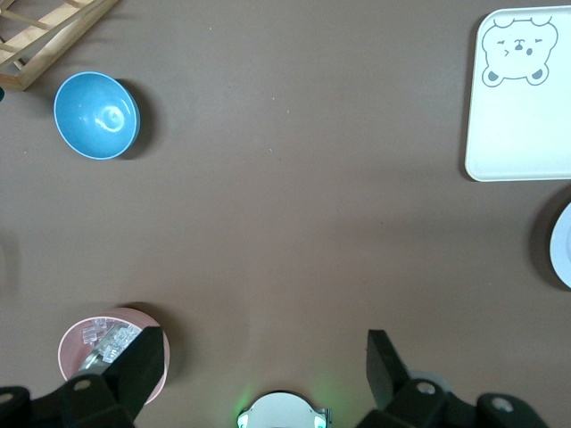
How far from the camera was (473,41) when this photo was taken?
54.9 centimetres

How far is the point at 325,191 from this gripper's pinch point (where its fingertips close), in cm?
47.2

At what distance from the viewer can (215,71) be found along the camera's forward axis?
0.57 metres

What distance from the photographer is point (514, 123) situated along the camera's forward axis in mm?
575

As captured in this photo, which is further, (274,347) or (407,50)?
(274,347)

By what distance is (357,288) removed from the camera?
0.66 metres

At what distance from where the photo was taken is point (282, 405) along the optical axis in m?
0.70

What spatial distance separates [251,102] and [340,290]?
38.0 centimetres

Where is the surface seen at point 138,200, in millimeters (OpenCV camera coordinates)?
(-274, -33, 632)

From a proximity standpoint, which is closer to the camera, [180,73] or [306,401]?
[180,73]

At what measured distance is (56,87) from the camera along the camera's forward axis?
0.59m

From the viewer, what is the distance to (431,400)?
3.93 inches

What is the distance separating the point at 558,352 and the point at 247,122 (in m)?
0.75

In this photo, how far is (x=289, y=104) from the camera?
22.95 inches

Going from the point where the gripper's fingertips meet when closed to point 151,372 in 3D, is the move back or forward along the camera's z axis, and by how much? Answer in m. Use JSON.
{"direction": "back", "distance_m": 0.027}

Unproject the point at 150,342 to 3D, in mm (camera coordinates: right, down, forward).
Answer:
(-55, 50, 137)

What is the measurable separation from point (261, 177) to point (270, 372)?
1.319 ft

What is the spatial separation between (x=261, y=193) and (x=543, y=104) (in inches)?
19.44

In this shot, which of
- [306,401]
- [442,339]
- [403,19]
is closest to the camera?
[403,19]

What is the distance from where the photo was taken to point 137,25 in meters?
0.56

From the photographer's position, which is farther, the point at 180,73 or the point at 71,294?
the point at 71,294

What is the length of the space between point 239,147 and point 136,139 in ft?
0.60

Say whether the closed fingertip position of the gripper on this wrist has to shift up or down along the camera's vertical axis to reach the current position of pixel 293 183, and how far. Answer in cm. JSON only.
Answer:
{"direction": "up", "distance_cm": 12.4}

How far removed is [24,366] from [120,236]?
14.88 inches

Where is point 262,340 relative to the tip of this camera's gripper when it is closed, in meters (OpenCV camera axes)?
(-0.041, 0.184, 0.530)

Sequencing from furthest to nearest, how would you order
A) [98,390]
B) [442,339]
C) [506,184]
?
1. [442,339]
2. [506,184]
3. [98,390]

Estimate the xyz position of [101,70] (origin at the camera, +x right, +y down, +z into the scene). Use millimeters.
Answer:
(-317, -249, 580)
